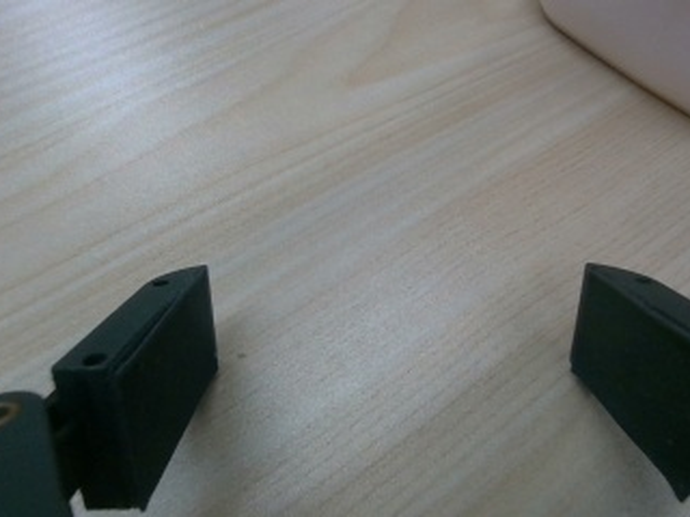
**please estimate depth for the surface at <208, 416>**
Approximately 9.9 cm.

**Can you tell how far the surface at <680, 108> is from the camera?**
Approximately 14.0 cm.

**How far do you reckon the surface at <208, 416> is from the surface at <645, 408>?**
Approximately 8.2 cm.

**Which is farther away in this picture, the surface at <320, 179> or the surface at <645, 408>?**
The surface at <320, 179>.

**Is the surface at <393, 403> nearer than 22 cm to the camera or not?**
Yes.

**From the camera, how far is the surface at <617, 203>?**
Approximately 12.4 cm.

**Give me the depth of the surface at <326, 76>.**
Approximately 15.0 cm.

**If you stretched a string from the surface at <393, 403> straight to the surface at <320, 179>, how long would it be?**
Approximately 6.3 cm.

